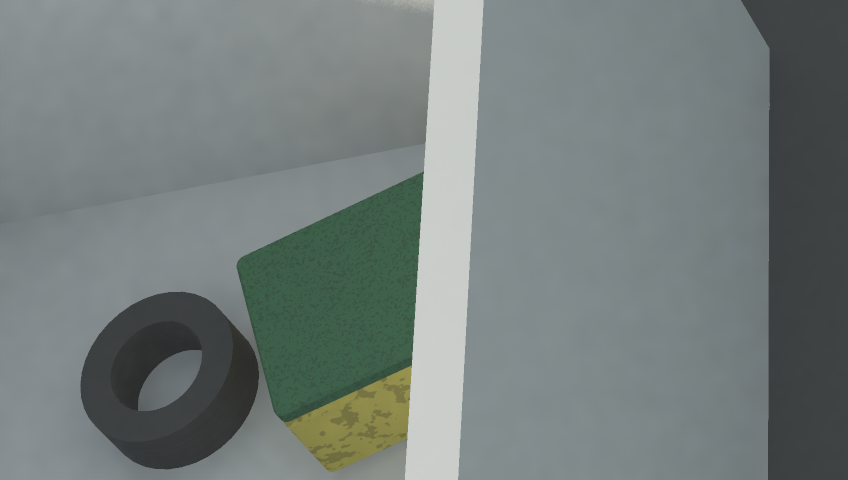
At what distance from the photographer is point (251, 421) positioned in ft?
3.744

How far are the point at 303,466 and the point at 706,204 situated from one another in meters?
0.162

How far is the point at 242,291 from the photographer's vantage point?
1.169 meters

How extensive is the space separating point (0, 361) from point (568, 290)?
32.4 cm

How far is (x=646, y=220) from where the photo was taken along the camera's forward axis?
0.993m

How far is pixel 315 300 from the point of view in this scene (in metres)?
1.103

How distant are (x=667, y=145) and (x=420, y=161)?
16.1 cm

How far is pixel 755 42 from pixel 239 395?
0.636ft

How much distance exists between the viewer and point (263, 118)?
116.3 centimetres

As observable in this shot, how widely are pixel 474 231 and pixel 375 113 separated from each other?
293 mm

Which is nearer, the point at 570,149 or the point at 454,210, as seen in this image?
the point at 454,210

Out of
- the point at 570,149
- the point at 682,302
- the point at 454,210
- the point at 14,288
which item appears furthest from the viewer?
the point at 14,288

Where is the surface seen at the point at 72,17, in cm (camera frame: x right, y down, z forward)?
(-10.8, -6.8, 112.0)

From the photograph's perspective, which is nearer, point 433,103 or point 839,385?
point 433,103

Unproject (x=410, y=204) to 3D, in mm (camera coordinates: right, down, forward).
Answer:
(-4, -11, 1108)

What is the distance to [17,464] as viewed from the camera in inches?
46.07

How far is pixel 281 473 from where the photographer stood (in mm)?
1126

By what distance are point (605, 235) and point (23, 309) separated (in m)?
0.304

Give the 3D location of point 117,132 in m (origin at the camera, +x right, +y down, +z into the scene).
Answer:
(-0.099, -0.035, 1.174)

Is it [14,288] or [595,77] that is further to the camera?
[14,288]

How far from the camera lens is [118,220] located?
3.956 feet

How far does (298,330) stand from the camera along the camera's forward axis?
110.0 cm

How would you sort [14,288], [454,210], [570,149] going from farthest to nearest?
[14,288] → [570,149] → [454,210]
